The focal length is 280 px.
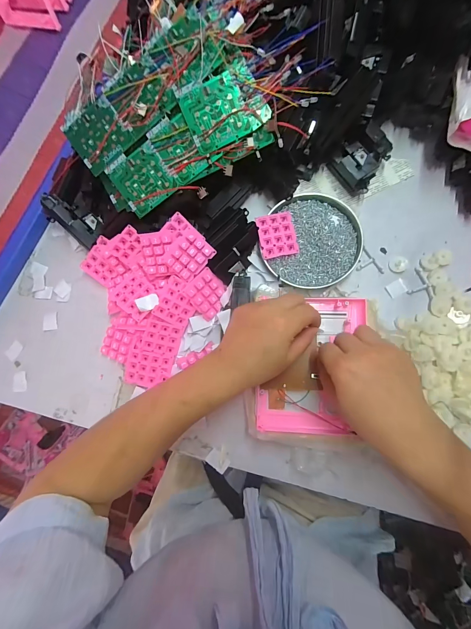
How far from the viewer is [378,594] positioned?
26.5 centimetres

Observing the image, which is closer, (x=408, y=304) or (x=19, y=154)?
(x=408, y=304)

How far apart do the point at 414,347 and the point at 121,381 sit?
15.75 inches

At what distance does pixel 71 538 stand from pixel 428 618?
62.7cm

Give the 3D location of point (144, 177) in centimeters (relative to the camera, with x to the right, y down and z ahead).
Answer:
(-12.3, -18.4, 37.9)

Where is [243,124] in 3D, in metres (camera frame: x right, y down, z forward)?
(0.010, -0.235, 0.348)

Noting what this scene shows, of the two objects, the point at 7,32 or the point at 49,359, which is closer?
the point at 49,359

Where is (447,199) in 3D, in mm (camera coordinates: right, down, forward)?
(303, -164, 402)

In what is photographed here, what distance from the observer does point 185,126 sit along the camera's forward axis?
35.7cm

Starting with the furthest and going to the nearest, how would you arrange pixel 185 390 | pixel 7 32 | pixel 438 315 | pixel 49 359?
pixel 7 32 → pixel 49 359 → pixel 438 315 → pixel 185 390

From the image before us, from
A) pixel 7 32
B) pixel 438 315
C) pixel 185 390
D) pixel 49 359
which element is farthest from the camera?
pixel 7 32

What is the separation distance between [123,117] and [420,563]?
865mm

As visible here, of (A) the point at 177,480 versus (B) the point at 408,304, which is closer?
(B) the point at 408,304

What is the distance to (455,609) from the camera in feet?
1.63

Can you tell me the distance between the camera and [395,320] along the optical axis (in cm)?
38.0

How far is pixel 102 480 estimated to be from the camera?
0.907ft

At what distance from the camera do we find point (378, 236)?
404 millimetres

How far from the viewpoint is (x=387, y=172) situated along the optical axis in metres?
0.41

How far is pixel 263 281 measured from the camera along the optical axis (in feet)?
1.30

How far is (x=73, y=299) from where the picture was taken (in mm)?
444

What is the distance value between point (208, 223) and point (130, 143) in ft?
0.46

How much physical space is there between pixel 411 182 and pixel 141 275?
0.41 metres

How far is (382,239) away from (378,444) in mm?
281
